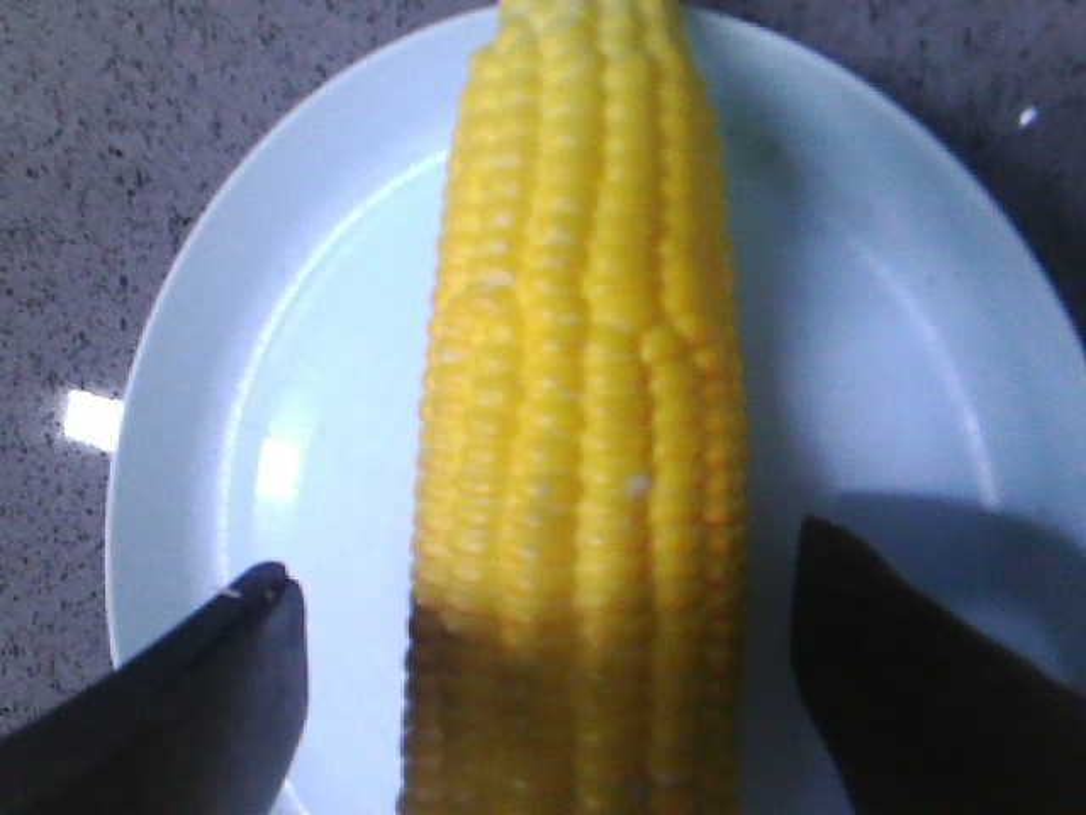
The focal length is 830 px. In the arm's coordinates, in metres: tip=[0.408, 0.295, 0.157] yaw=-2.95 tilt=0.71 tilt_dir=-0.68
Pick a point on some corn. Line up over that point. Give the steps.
Corn: pixel (579, 573)
Where the gripper would land: (559, 617)
Error right in the picture ≈ 0.013 m
Error up in the picture ≈ 0.008 m
Picture right, in the arm's axes = (cos(yaw), sin(yaw)) = (cos(-2.95), sin(-2.95)) = (-0.982, -0.190)
Picture up, in the arm's axes = (-sin(yaw), cos(yaw)) = (0.190, -0.982)
Move = error right × picture right + error up × picture up = 0.013 × (-0.982, -0.190) + 0.008 × (0.190, -0.982) = (-0.011, -0.010) m
Goal = tip + move = (0.408, 0.295) + (-0.011, -0.010) = (0.397, 0.285) m
Distance to move = √((-0.011)² + (-0.010)²) = 0.015 m
Lined up to begin with (within 0.02 m)? 0.015 < 0.02, so yes
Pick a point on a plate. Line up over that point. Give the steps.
Plate: pixel (918, 372)
Where the gripper would land: (559, 617)
Error right in the picture ≈ 0.047 m
Error up in the picture ≈ 0.033 m
Picture right, in the arm's axes = (cos(yaw), sin(yaw)) = (cos(-2.95), sin(-2.95)) = (-0.982, -0.190)
Picture up, in the arm's axes = (-sin(yaw), cos(yaw)) = (0.190, -0.982)
Move = error right × picture right + error up × picture up = 0.047 × (-0.982, -0.190) + 0.033 × (0.190, -0.982) = (-0.040, -0.041) m
Goal = tip + move = (0.408, 0.295) + (-0.040, -0.041) = (0.368, 0.254) m
Distance to move = √((-0.040)² + (-0.041)²) = 0.057 m
Lined up to begin with (within 0.02 m)? 0.057 ≥ 0.02, so no
